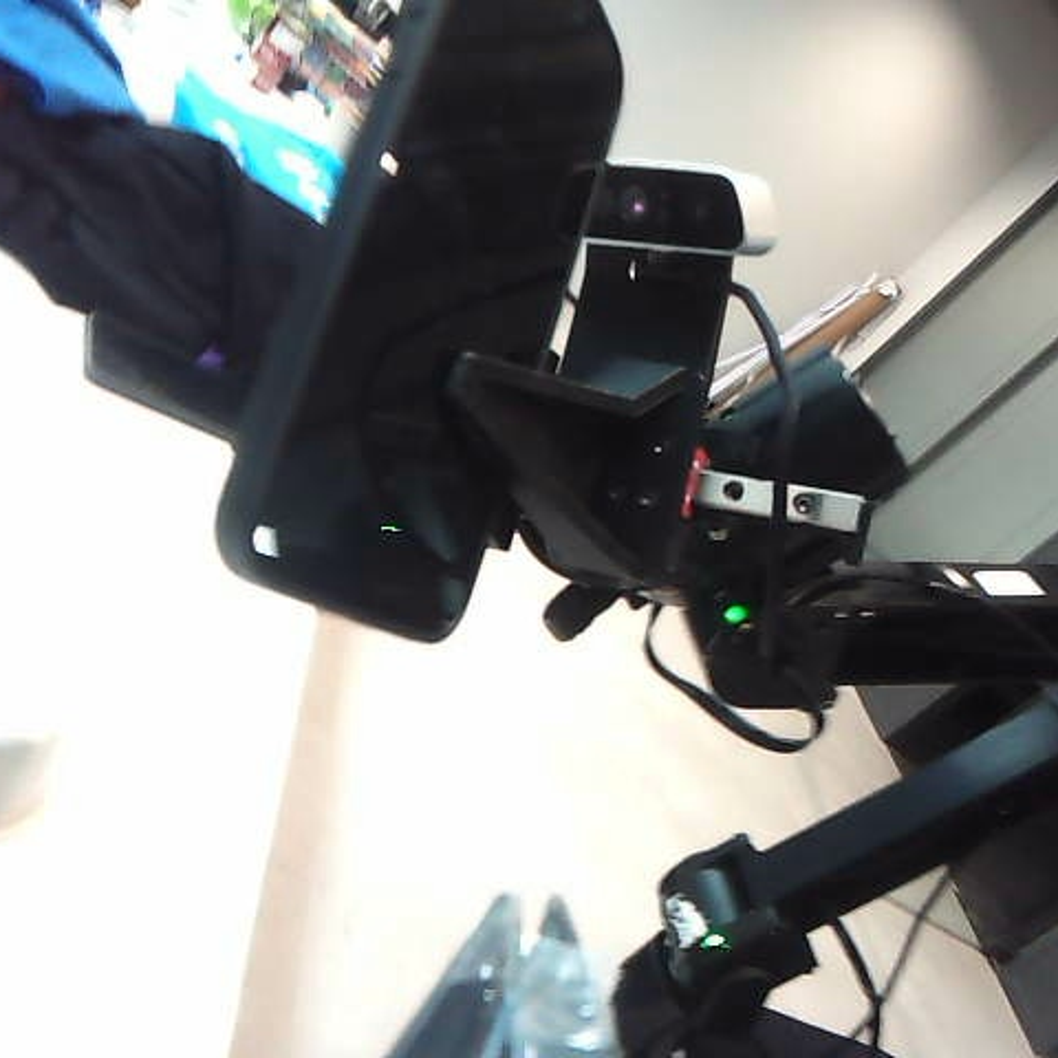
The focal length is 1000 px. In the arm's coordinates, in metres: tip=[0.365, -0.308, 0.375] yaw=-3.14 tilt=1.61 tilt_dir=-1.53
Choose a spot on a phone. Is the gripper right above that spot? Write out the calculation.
Phone: pixel (422, 307)
Where the gripper would land: below the picture
Gap right in the picture ≈ -0.045 m
Gap up in the picture ≈ 0.150 m
Picture right, in the arm's axes = (cos(yaw), sin(yaw)) = (cos(-3.14), sin(-3.14)) = (-1.000, -0.002)
Picture up, in the arm's axes = (-sin(yaw), cos(yaw)) = (0.002, -1.000)
Move = gap right × picture right + gap up × picture up = -0.045 × (-1.000, -0.002) + 0.150 × (0.002, -1.000) = (0.045, -0.150) m
New position = tip + move = (0.365, -0.308) + (0.045, -0.150) = (0.410, -0.458) m
Length of the move = √(0.045² + (-0.150)²) = 0.157 m
Lined up (within 0.02 m)? 0.157 ≥ 0.02, so no
